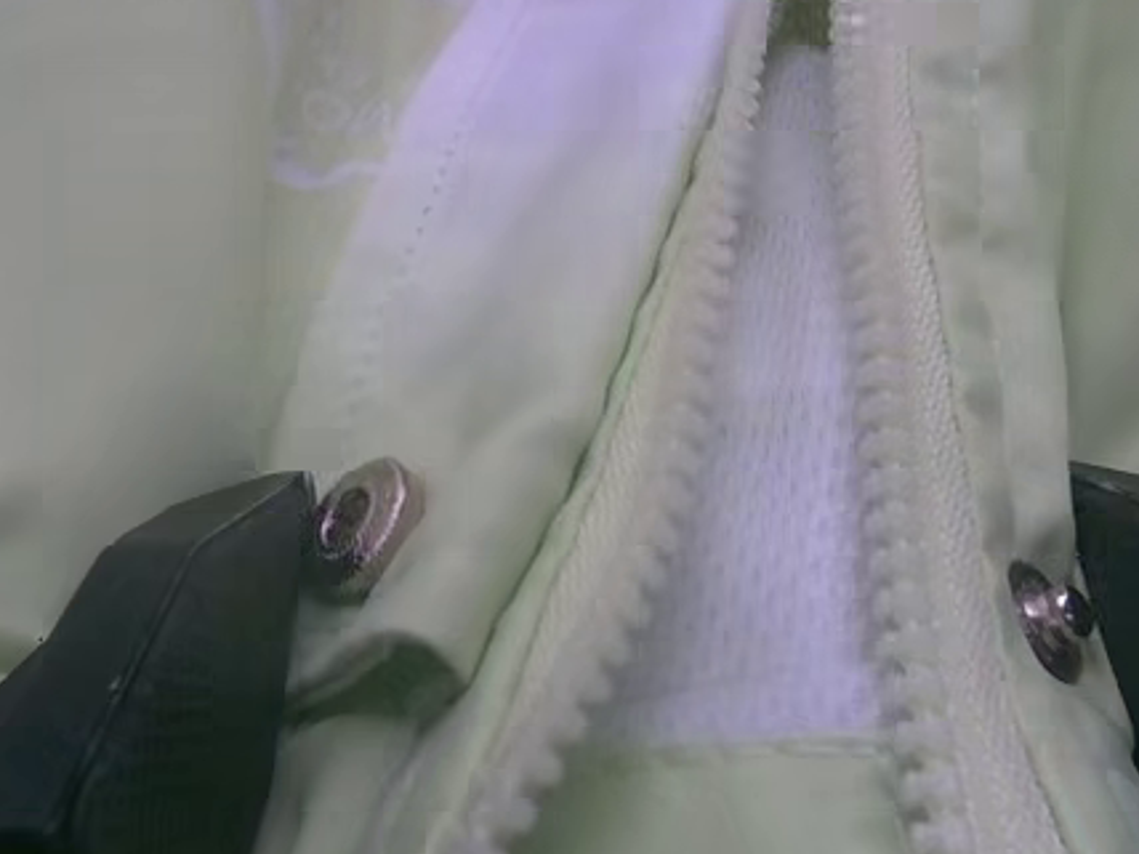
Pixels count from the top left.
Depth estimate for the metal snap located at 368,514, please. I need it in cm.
8.8 centimetres
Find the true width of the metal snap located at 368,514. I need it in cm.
1.2 centimetres
